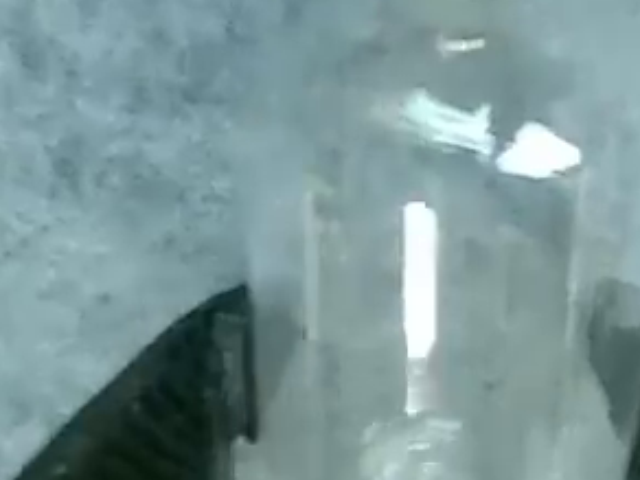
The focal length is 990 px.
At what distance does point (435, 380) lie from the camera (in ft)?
0.386

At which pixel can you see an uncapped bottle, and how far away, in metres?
(443, 106), 0.106 metres

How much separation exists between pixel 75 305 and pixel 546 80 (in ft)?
0.224

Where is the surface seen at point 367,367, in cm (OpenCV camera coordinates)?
(0.6, 1.5, 11.8)

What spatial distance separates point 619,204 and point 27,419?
0.086 meters

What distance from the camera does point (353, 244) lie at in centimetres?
11.4

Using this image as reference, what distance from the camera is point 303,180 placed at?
0.115 metres

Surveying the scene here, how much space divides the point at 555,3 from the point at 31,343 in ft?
0.270

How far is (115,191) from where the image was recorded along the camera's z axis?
12.5cm

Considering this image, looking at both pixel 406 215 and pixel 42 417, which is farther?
pixel 42 417

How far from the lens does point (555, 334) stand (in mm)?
115

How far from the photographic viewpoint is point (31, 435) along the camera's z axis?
0.147 metres

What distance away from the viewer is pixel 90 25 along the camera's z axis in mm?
114

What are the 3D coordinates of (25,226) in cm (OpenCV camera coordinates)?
(-3.6, -0.2, 12.9)

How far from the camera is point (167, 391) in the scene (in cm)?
10.6

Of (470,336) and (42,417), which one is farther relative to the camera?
(42,417)

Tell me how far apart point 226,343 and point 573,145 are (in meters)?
0.044
